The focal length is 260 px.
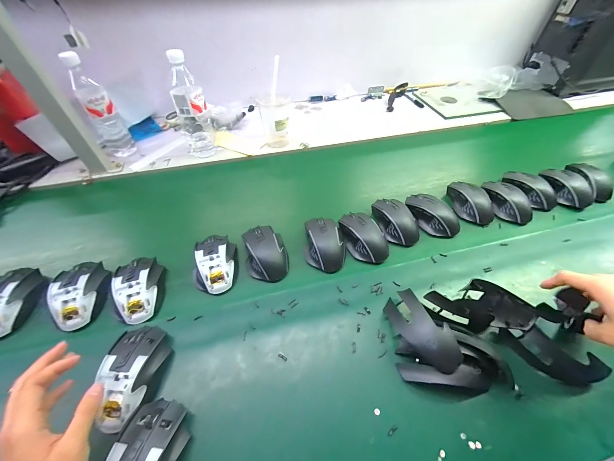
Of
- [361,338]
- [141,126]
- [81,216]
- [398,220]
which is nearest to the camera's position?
[361,338]

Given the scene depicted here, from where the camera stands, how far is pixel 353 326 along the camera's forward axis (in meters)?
0.388

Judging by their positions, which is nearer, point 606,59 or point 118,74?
point 118,74

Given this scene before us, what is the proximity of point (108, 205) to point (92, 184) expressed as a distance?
7.0cm

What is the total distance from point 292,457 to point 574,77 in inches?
49.75

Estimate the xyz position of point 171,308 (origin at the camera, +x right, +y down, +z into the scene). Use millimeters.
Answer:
(-212, 121, 403)

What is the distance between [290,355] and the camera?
0.360 m

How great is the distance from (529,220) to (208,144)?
29.35 inches

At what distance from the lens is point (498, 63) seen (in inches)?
35.97

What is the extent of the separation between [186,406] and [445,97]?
108.0 centimetres

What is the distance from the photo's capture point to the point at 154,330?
361 millimetres

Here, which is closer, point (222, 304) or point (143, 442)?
point (143, 442)

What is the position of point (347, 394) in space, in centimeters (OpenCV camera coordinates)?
(5.2, 21.3, 33.5)

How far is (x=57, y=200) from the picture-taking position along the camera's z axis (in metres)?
0.608

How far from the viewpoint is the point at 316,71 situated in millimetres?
822

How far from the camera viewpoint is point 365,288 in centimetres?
42.8

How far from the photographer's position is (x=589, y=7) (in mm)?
741

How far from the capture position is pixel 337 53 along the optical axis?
2.637 ft

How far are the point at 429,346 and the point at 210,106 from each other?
0.742 metres

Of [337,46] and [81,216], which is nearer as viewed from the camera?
[81,216]

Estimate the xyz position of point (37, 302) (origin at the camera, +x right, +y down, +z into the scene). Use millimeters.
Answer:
(-390, 104, 375)

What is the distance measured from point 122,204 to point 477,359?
0.719 m

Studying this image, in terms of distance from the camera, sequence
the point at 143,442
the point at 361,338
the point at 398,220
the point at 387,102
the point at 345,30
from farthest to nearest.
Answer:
the point at 387,102 > the point at 345,30 > the point at 398,220 > the point at 361,338 > the point at 143,442
